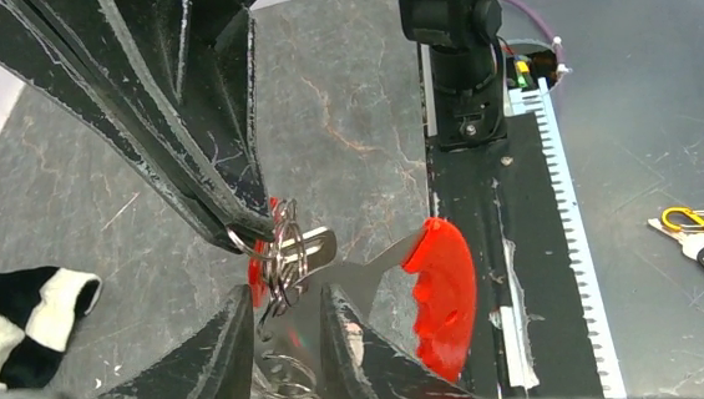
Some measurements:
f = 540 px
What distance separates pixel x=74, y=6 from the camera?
Around 11.3 cm

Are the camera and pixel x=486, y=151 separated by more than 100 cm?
No

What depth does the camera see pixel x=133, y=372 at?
Around 52.3 cm

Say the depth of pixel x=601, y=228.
Around 49.6 cm

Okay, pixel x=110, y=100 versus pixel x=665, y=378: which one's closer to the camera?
Pixel x=110, y=100

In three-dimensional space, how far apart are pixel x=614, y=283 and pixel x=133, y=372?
Around 45.5 cm

